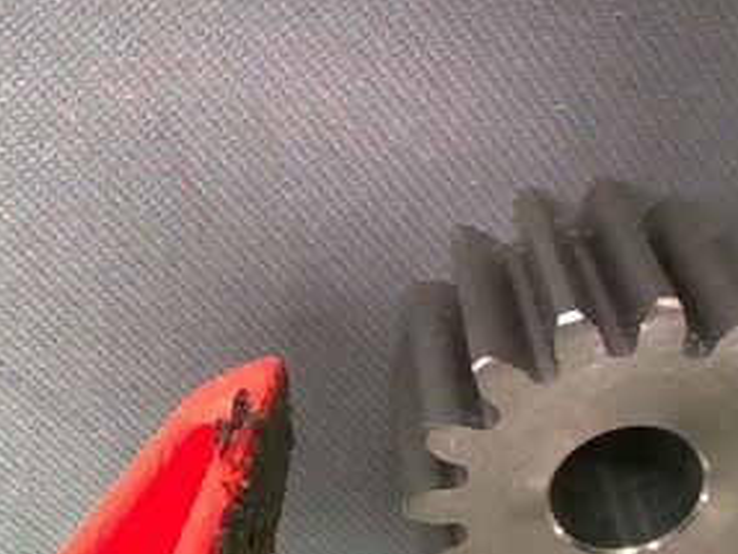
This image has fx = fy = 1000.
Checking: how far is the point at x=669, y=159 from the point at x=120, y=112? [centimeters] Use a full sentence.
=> In the real scene, the point at x=669, y=159 and the point at x=120, y=112 are separated by 6.0 centimeters, point to point.
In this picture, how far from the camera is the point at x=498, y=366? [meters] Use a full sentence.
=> Along the camera's viewing axis, the point at x=498, y=366 is 0.091 meters out.
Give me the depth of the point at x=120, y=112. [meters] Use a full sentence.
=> The point at x=120, y=112 appears at a camera distance of 0.106 meters.
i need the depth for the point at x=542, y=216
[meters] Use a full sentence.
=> The range from the camera to the point at x=542, y=216 is 0.109 meters.
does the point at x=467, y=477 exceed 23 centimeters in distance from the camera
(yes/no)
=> No.
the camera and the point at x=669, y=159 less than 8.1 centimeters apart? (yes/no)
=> No.
